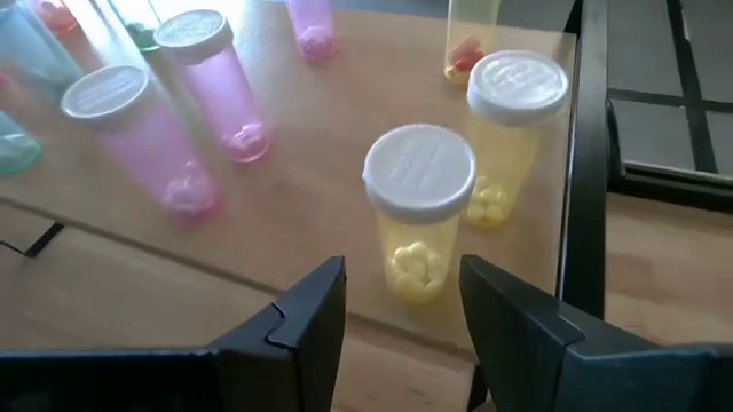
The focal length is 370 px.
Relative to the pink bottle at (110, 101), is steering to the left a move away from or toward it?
toward
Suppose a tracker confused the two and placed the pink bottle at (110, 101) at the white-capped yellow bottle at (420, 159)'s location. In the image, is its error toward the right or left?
right
